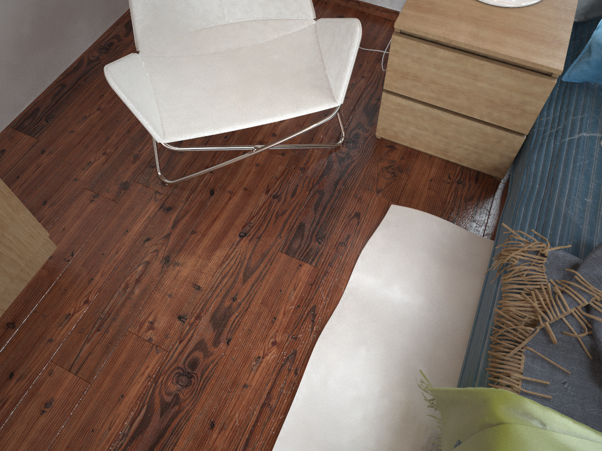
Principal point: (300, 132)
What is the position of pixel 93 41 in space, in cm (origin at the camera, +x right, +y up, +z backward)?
(-84, 37, -208)

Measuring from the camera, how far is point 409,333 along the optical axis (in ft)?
4.44

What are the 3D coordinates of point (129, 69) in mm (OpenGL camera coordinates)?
(-478, 176, -1431)

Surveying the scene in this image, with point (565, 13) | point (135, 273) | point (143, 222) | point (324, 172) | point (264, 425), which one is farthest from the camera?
point (324, 172)

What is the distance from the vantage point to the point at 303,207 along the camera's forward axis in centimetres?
160

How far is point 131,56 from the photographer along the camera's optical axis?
1530mm

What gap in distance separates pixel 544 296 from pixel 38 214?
1.44 m

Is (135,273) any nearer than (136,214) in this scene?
Yes

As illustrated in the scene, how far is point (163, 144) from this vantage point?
1.36m

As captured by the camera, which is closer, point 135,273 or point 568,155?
point 568,155

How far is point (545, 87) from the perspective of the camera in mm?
1292

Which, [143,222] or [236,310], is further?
[143,222]

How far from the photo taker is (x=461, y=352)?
1.33 meters

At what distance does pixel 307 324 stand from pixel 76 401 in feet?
1.99

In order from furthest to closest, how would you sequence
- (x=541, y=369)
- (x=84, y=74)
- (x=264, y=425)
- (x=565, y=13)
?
(x=84, y=74)
(x=565, y=13)
(x=264, y=425)
(x=541, y=369)

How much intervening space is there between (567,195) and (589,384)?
0.45 m

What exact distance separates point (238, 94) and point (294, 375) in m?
0.77

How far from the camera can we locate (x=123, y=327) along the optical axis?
1384mm

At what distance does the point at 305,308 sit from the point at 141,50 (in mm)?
913

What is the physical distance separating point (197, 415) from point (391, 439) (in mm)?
467

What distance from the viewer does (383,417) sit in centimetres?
123

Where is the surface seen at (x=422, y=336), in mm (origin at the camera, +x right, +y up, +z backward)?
(322, -538, -1354)

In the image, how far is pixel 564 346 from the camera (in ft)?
3.43
